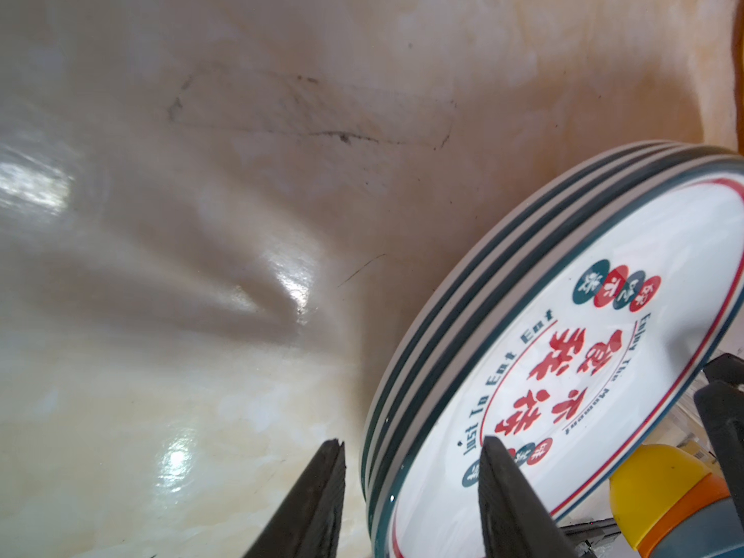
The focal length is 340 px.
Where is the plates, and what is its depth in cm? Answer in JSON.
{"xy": [601, 345], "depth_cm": 16.2}
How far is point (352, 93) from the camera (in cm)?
8.3
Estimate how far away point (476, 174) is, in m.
0.11
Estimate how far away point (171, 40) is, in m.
0.07
